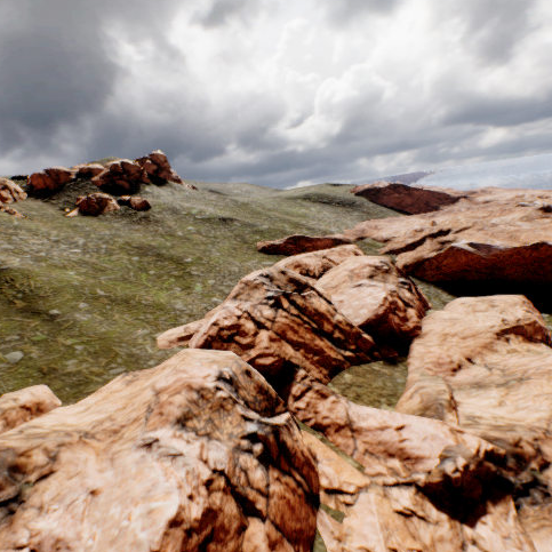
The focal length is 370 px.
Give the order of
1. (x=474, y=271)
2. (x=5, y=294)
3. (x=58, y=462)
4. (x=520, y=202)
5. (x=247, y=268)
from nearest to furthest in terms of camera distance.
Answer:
1. (x=58, y=462)
2. (x=5, y=294)
3. (x=247, y=268)
4. (x=474, y=271)
5. (x=520, y=202)

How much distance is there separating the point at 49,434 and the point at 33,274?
2388cm

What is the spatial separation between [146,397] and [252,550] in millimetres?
9778

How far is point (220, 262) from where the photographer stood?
169 feet

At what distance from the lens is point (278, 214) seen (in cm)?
8067

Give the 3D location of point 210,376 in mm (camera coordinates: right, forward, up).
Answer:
(-3800, 20412, -5789)

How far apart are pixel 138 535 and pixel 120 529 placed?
4.39 ft

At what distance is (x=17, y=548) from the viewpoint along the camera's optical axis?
1313 cm

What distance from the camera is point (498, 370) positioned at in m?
32.4

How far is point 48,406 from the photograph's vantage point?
22222 mm

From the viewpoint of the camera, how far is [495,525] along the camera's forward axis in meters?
19.8

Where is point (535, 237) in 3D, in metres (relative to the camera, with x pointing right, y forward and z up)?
(37.56, 57.97, 5.48)

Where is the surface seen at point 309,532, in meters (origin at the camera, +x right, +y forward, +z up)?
(1.61, 18.12, -12.98)

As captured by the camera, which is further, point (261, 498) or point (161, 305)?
point (161, 305)

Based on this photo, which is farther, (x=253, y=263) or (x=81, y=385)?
(x=253, y=263)

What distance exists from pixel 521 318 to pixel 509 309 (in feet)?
7.55

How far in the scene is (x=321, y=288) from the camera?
4498 cm

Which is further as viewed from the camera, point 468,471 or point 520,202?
point 520,202

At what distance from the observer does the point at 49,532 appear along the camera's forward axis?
536 inches

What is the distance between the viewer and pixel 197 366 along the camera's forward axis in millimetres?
21730

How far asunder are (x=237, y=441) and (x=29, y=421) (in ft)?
44.3

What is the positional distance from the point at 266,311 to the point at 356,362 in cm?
951

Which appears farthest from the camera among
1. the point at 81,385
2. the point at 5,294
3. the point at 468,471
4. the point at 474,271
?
the point at 474,271
